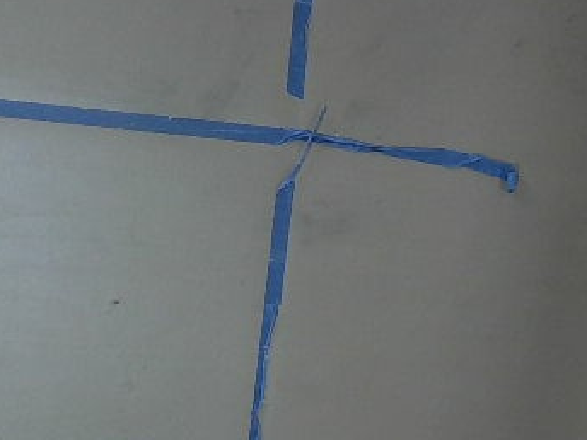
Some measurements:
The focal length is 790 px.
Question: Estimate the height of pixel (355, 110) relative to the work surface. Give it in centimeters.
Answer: 0.0

